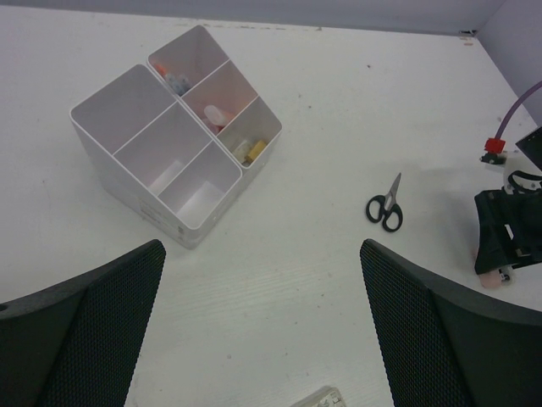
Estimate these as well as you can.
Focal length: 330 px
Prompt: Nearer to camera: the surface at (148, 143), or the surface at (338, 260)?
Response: It looks like the surface at (148, 143) is nearer.

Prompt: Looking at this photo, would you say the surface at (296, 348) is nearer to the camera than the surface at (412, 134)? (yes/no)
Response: yes

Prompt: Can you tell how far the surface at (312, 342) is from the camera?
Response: Close to 39.0 cm.

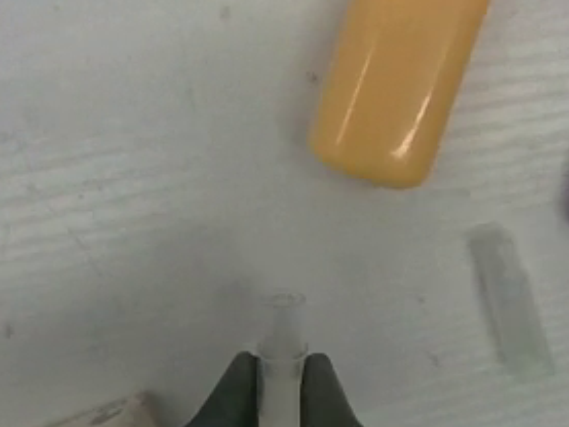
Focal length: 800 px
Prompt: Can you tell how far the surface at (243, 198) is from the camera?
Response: Close to 16.6 cm.

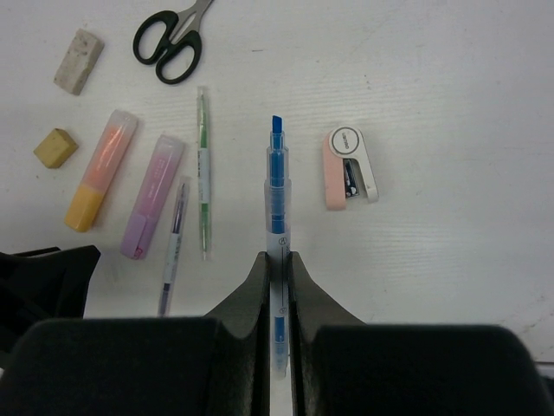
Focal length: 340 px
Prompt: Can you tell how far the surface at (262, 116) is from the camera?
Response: Close to 29.2 cm.

